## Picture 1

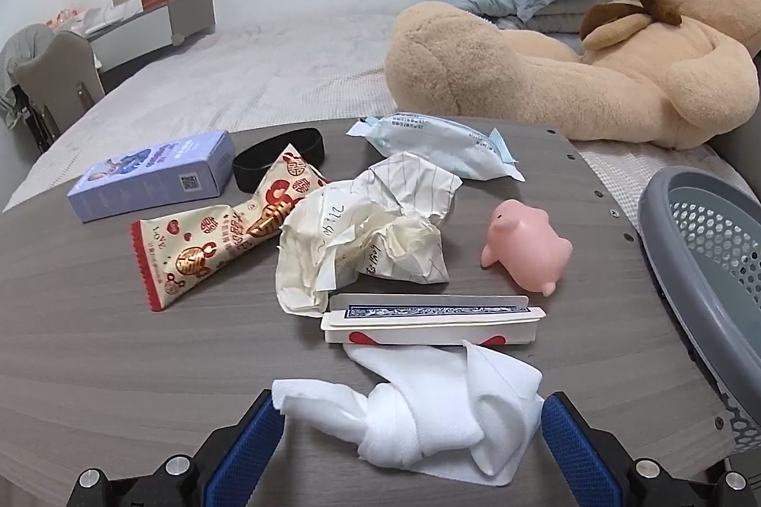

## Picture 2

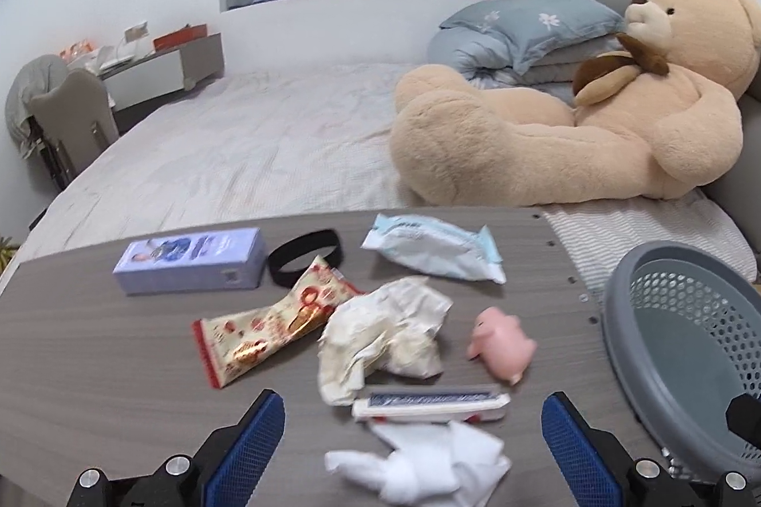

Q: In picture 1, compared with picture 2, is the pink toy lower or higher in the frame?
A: higher
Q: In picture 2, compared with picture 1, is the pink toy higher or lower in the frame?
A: lower
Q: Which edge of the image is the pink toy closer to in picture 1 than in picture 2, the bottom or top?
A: top
